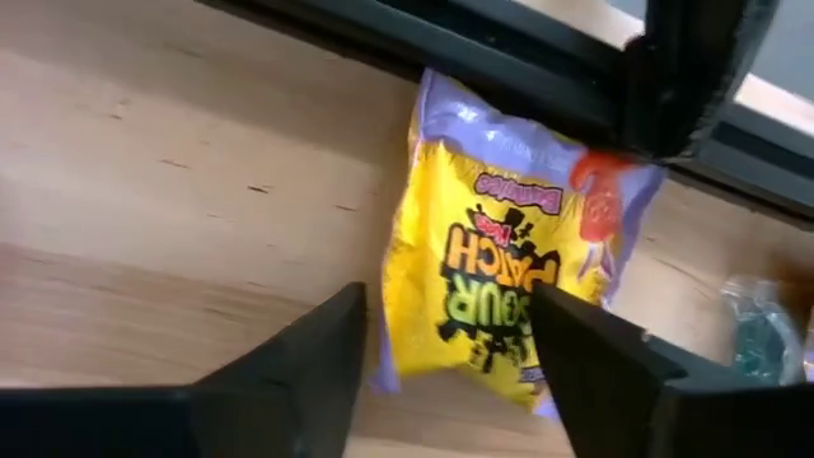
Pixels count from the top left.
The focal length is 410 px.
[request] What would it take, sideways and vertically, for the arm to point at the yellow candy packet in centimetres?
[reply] Right 0.9 cm, then up 1.5 cm.
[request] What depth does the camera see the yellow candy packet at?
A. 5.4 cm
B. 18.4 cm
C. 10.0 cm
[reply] C.
